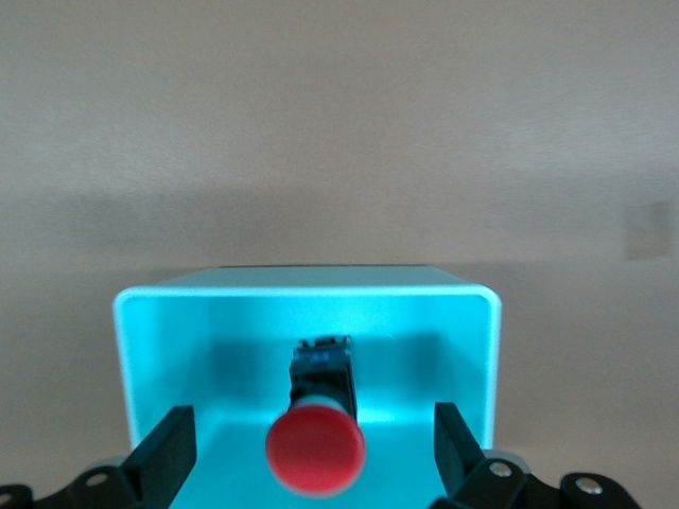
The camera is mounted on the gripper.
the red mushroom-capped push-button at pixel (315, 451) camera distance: 15.3 cm
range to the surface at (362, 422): 23.4 cm
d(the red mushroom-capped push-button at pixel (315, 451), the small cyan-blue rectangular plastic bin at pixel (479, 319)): 8.1 cm
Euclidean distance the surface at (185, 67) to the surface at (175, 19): 2.2 cm
